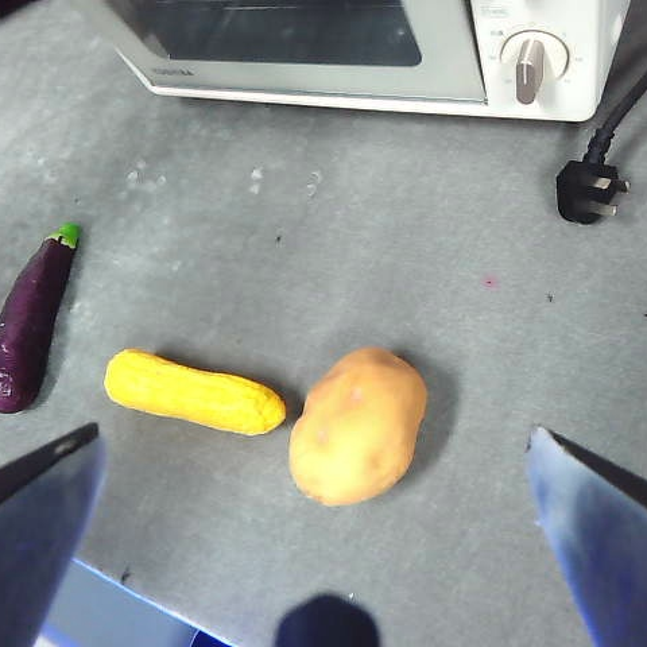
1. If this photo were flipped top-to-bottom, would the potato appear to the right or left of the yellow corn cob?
right
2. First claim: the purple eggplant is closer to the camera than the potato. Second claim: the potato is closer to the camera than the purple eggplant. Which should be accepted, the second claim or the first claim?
the second claim
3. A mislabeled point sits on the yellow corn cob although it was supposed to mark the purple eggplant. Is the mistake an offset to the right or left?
right
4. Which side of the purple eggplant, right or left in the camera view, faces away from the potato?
left
